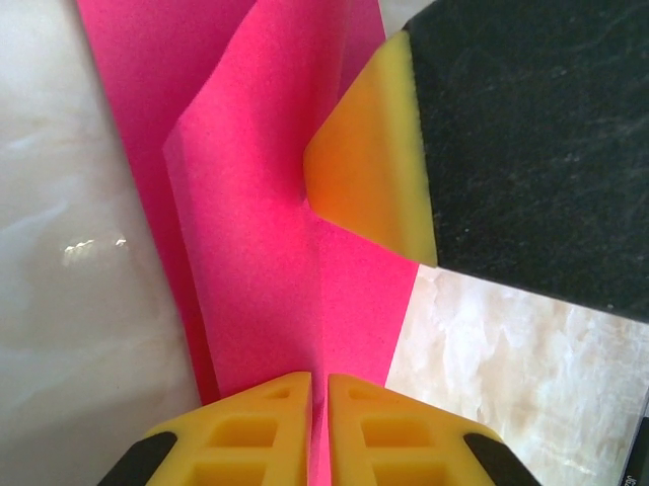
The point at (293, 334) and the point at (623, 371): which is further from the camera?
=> The point at (623, 371).
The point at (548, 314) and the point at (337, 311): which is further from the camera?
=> The point at (548, 314).
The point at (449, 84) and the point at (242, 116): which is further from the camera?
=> The point at (242, 116).
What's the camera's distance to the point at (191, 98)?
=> 87mm.
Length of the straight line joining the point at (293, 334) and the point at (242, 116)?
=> 51mm.
